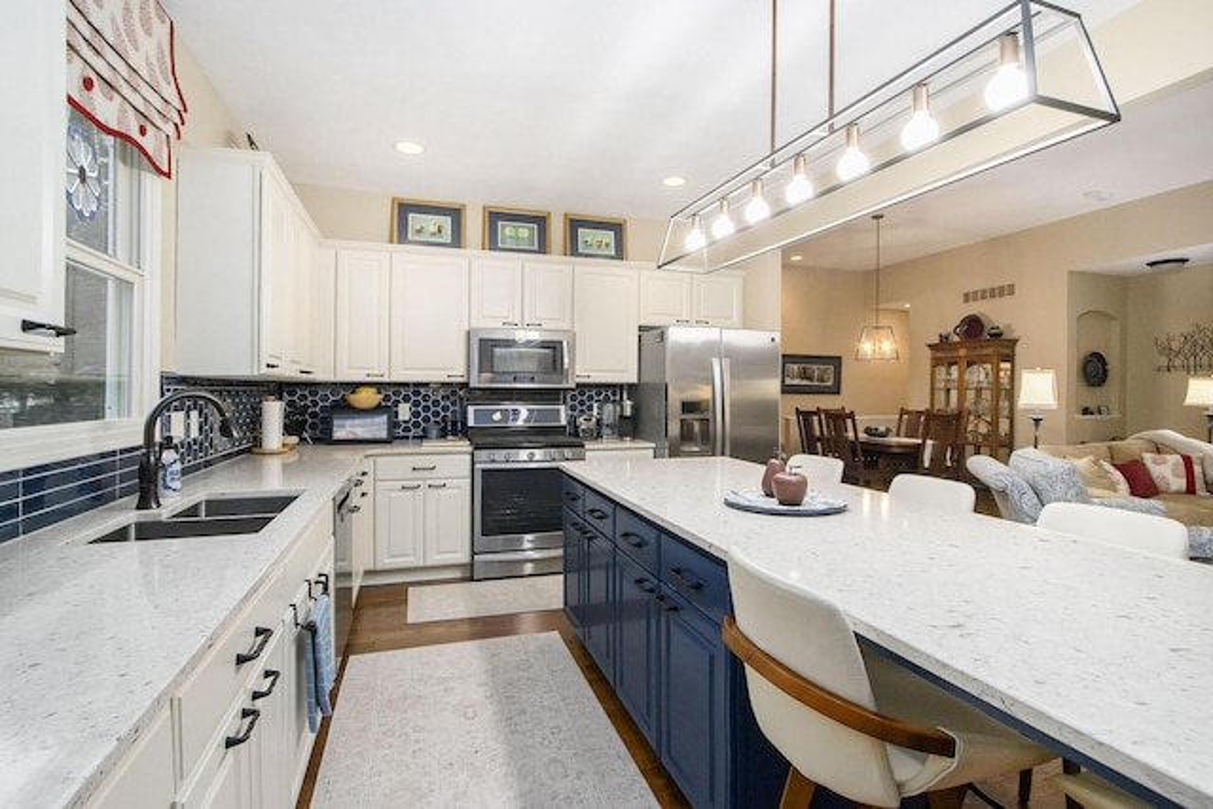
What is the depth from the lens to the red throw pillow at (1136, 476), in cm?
447.3
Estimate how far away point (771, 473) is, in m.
2.027
